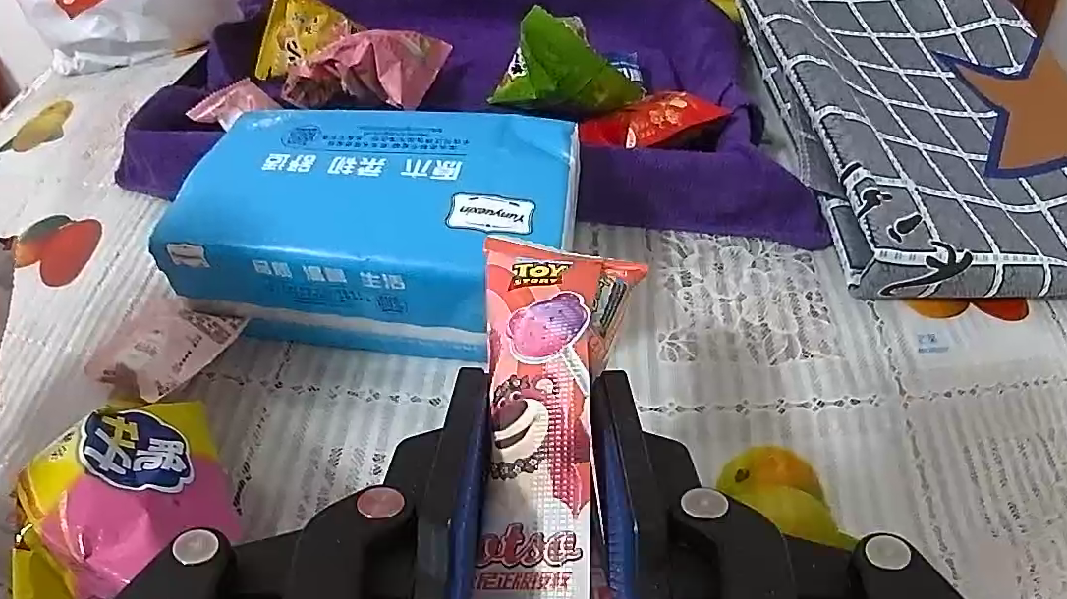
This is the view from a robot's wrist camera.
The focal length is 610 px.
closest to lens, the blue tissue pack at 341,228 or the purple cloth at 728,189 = blue tissue pack
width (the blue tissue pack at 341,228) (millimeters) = 92
